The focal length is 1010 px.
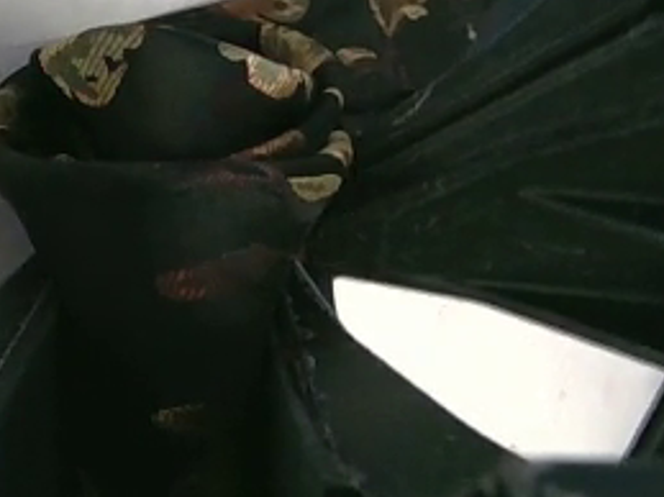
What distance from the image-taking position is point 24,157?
0.11 metres

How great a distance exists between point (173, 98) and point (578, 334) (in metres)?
0.08

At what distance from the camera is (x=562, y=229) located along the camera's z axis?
0.16 m

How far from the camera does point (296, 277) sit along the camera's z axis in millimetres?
128

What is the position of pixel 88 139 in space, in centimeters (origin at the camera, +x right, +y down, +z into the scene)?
(-3.1, -1.4, 12.7)

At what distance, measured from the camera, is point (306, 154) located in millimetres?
128

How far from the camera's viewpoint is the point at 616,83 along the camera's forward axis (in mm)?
139

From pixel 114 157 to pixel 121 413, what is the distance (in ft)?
0.10

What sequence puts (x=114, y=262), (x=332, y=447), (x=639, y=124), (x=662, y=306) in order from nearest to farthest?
(x=332, y=447) → (x=114, y=262) → (x=639, y=124) → (x=662, y=306)

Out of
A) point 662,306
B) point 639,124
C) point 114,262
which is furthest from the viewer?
point 662,306

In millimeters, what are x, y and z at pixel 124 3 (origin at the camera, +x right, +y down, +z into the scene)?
(-36, -43, 170)

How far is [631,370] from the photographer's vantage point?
0.48m

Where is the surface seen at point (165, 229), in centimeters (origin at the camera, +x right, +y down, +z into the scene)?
(-1.8, -0.2, 10.9)

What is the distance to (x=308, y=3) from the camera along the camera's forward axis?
0.678 feet

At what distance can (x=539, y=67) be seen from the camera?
6.02 inches

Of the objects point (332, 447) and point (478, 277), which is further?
point (478, 277)

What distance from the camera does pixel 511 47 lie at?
0.16 m

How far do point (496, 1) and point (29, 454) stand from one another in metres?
0.20

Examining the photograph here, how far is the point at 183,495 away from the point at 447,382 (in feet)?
0.66

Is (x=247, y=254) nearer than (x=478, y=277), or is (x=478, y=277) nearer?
(x=247, y=254)

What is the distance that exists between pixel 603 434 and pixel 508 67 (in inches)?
13.57

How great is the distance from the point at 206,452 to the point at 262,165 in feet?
0.11

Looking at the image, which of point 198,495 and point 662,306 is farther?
point 662,306
